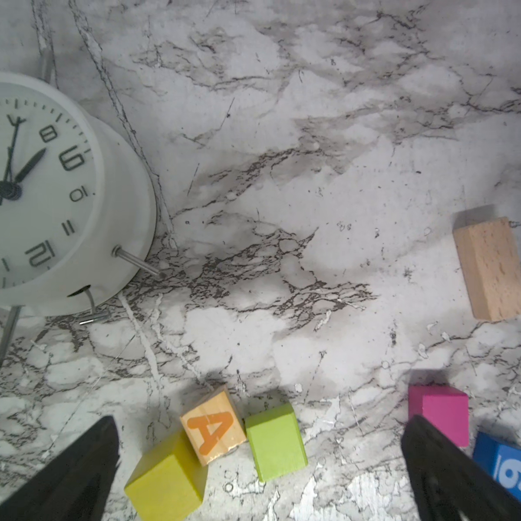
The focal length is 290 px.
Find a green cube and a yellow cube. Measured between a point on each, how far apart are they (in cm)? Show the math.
Green cube: pixel (274, 442), depth ≈ 17.0 cm
Yellow cube: pixel (165, 480), depth ≈ 15.1 cm
Offset in the image plane ≈ 5.8 cm
Depth offset = 17.0 − 15.1 = 1.9 cm
Total distance = √(offset in the image plane² + depth offset²) = √(5.8² + 1.9²) = 6.1 cm
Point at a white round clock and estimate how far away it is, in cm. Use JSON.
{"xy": [10, 193], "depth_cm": 13.8}
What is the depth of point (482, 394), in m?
0.196
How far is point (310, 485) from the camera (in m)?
0.185
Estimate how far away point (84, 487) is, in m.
0.078
